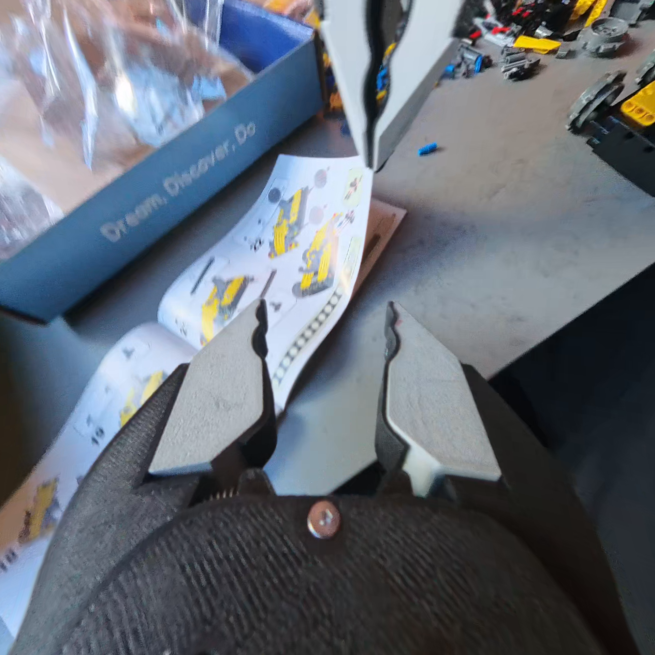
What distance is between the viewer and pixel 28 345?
0.228 m

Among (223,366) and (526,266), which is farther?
(526,266)

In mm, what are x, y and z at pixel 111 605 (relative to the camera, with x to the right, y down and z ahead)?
(-32, 41, 41)

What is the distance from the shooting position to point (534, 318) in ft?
0.605

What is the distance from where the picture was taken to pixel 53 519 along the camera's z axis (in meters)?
0.177

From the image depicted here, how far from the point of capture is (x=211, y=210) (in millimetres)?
255

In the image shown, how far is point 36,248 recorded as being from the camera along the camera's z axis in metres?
0.182

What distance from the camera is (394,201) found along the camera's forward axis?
0.234 m

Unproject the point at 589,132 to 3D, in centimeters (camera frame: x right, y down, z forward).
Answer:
(22.0, -16.4, 23.1)

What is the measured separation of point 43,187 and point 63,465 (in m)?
0.195

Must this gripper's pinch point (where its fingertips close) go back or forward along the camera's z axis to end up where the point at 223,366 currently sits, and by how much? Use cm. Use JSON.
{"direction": "back", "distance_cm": 6.3}

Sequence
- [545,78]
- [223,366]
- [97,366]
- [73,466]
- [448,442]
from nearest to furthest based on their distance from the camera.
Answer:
1. [448,442]
2. [223,366]
3. [73,466]
4. [97,366]
5. [545,78]

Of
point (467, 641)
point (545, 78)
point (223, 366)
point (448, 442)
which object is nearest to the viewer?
point (467, 641)

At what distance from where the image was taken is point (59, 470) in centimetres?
18.7

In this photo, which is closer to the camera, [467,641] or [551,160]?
[467,641]

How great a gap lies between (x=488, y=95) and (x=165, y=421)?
36.9cm

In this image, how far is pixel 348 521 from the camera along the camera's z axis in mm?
50

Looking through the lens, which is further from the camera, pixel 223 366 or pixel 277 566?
pixel 223 366

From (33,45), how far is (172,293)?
20.3 centimetres

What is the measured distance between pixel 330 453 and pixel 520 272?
0.183 meters

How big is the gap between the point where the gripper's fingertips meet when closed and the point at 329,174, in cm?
13.8

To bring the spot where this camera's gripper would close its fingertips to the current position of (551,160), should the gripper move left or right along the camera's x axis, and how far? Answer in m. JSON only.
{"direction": "right", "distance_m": 0.186}

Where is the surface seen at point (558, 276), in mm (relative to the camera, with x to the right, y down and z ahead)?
(162, -36, 192)

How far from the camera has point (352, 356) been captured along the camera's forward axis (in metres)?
0.192

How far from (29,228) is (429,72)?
1.063 ft

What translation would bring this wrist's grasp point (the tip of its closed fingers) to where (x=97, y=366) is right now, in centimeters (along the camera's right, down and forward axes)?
(-17.9, 4.6, 6.2)

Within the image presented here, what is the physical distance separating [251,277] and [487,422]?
190 mm
